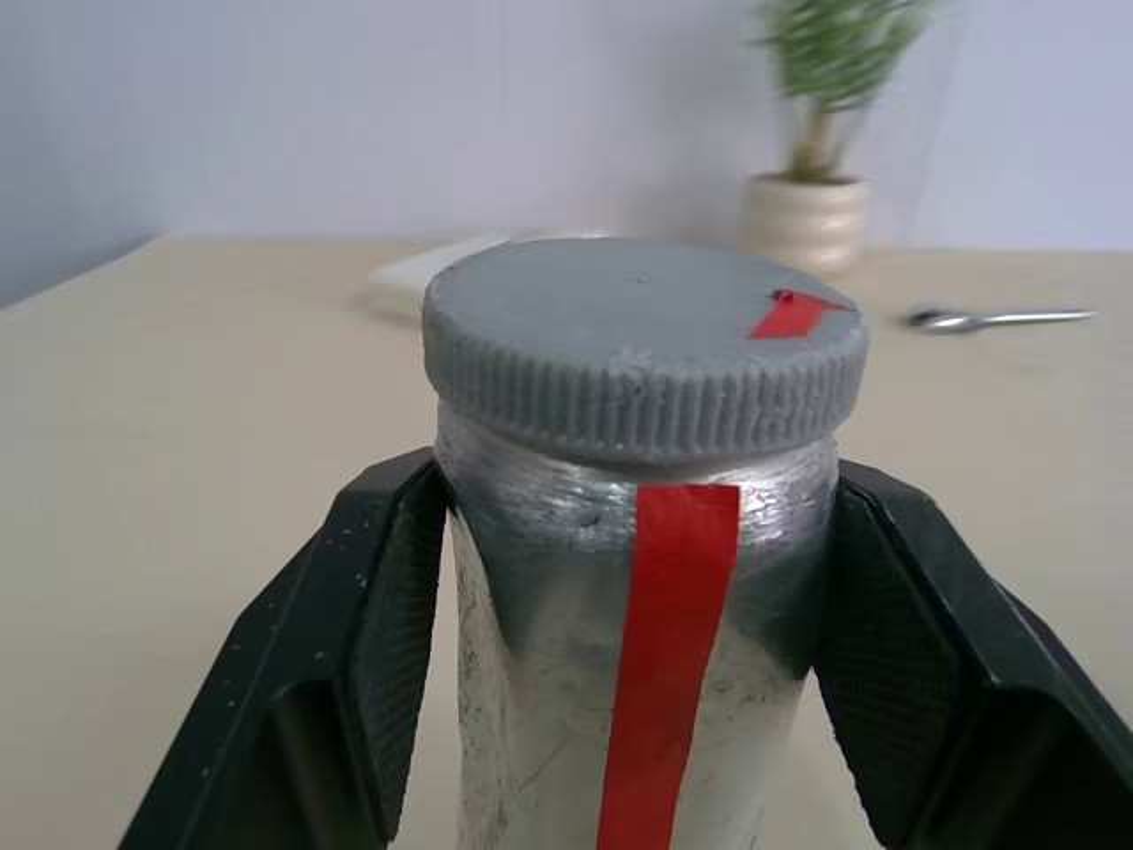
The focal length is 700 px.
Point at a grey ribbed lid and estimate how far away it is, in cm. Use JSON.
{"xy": [611, 349], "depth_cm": 6.5}
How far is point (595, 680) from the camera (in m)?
0.070
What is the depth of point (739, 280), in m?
0.088
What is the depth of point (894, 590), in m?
0.066
